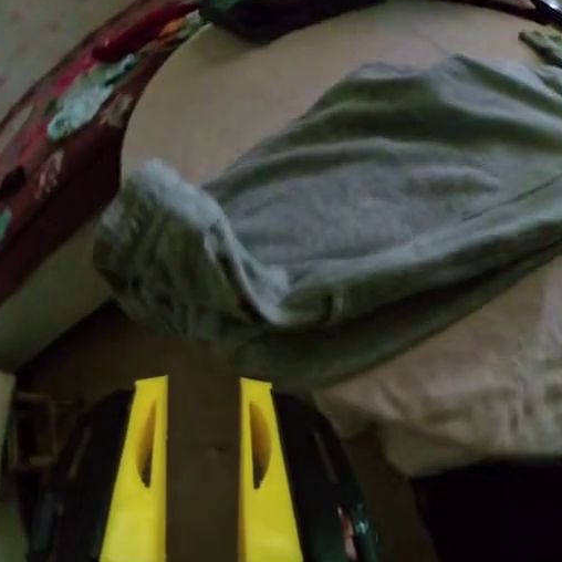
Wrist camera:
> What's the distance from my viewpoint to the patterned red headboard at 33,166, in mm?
about 1113 mm
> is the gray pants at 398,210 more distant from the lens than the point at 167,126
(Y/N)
N
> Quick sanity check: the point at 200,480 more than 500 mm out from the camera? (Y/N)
Y
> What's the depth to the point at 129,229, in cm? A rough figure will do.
about 28 cm
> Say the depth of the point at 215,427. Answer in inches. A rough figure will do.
about 50 in
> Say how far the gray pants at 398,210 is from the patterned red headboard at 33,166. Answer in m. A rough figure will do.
about 1.48 m
